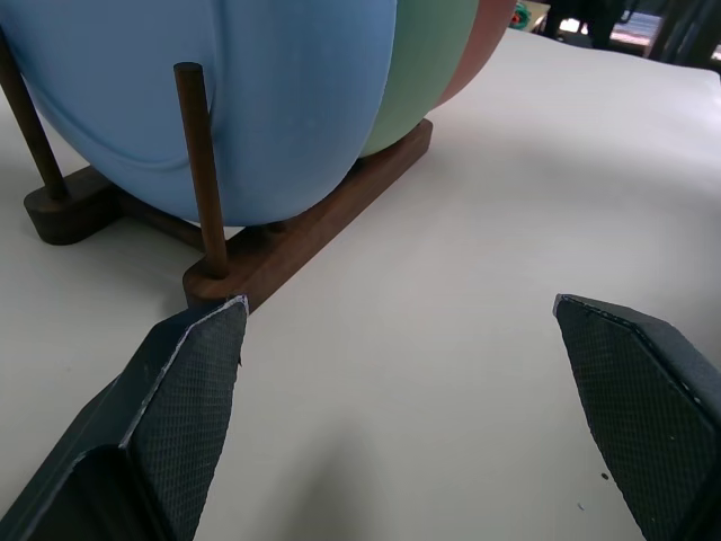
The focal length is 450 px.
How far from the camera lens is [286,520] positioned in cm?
12.6

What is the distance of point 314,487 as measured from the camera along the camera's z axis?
134mm

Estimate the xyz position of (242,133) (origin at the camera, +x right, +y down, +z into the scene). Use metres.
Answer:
(-0.037, -0.043, 0.138)

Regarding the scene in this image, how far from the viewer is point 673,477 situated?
6.4 centimetres

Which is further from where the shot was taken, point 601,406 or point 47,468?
point 601,406

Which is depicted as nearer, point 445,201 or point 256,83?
point 256,83

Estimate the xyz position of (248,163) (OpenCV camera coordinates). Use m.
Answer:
(-0.037, -0.036, 0.147)

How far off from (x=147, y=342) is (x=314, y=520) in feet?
0.28

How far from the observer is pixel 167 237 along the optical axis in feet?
0.72

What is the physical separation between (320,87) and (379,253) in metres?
0.11

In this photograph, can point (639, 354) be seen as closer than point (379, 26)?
Yes

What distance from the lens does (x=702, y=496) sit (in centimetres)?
5.9

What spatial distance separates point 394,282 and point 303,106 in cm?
10.3

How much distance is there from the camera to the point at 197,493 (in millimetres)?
72

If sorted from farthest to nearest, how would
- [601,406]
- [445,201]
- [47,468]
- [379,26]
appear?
1. [445,201]
2. [379,26]
3. [601,406]
4. [47,468]

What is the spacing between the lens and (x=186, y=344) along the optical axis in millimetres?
71

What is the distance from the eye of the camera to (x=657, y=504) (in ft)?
0.22

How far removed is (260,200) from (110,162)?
7.5 cm

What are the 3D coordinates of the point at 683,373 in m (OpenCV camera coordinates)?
(0.047, 0.015, 0.064)

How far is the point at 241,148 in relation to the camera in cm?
14.3

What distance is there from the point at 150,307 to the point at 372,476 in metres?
0.11

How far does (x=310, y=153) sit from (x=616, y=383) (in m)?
0.11

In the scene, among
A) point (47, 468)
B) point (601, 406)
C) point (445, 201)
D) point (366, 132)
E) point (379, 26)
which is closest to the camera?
point (47, 468)
